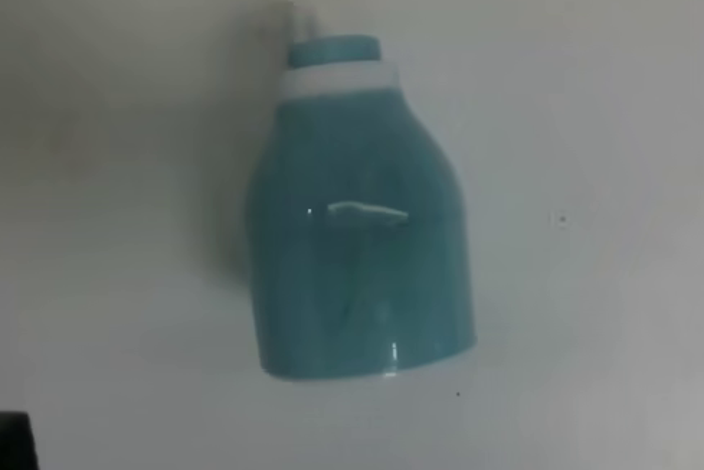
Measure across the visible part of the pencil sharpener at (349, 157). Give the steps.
Actual size: about 8.7 cm
Edge pixels: (340, 34), (367, 375)
Size in the image = sqrt((367 - 340)^2 + (375 - 34)^2) = 342 px
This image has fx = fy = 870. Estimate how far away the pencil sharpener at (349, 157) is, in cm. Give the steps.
Distance from the camera = focal length * actual size / size in the image = 870 * 8.7 / 342 = 22.1 cm
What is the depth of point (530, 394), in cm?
30.0
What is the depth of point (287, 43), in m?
0.292
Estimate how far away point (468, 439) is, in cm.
30.2
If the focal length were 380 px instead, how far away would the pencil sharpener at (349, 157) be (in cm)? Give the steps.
Distance from the camera = focal length * actual size / size in the image = 380 * 8.7 / 342 = 9.7 cm
